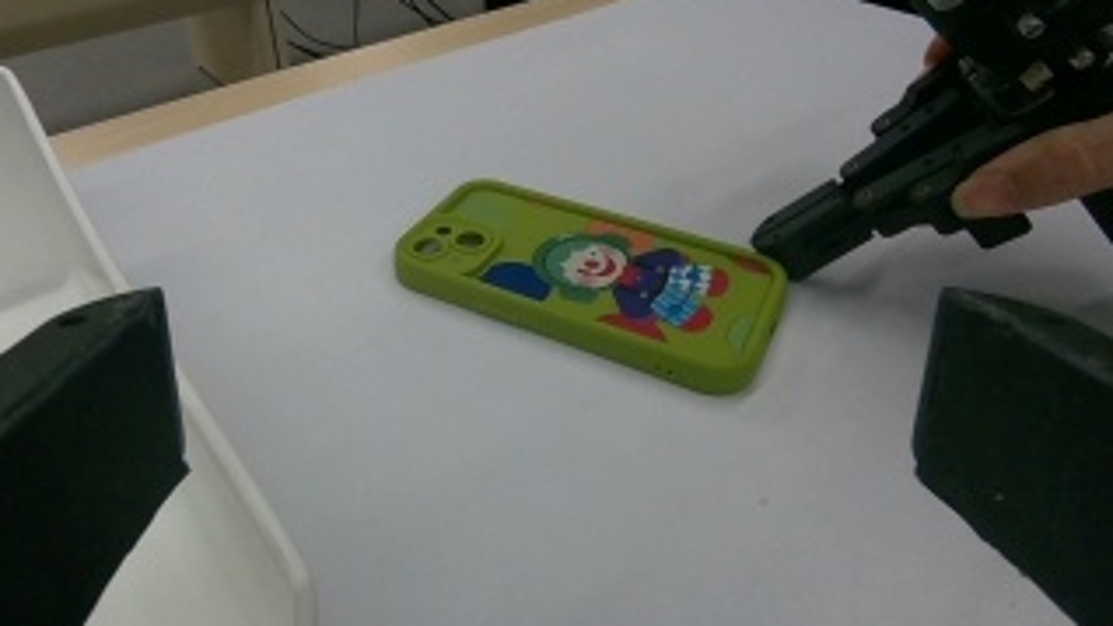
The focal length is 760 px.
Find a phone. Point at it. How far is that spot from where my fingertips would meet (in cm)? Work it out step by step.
Where the fingertips would meet: pixel (555, 303), depth: about 11.2 cm
Phone: pixel (624, 285), depth: about 29.6 cm
Ahead = object depth - fingertip depth = 29.6 - 11.2 = 18.4 cm
Right of the fingertips: about 4.5 cm
Down from the fingertips: about 0.4 cm
Distance = sqrt(ahead^2 + right^2 + down^2) = sqrt(18.4^2 + 4.5^2 + 0.4^2) = 18.9 cm
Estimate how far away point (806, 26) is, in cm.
57.4
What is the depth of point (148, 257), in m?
0.33
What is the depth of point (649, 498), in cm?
22.6
